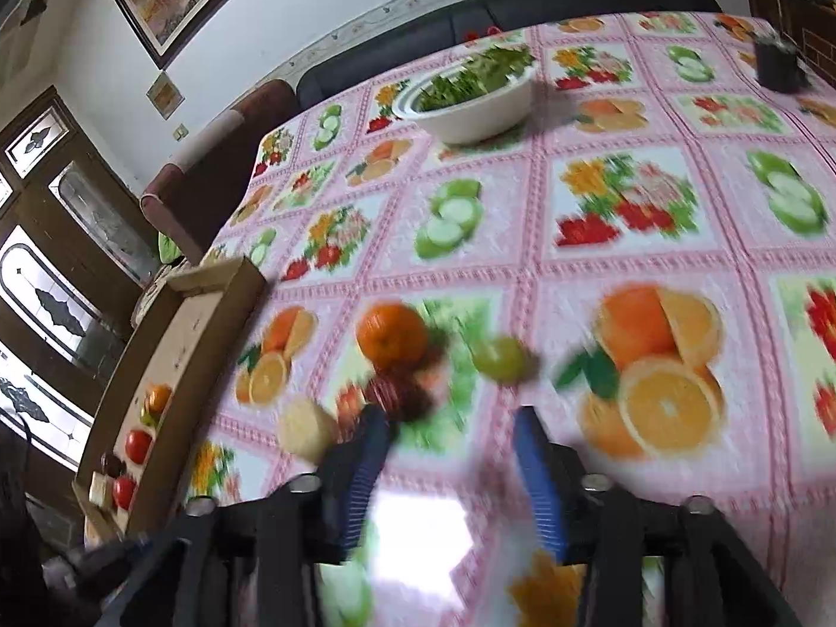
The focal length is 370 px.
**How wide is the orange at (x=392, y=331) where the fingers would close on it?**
3.6 cm

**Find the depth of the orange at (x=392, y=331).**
17.7 cm

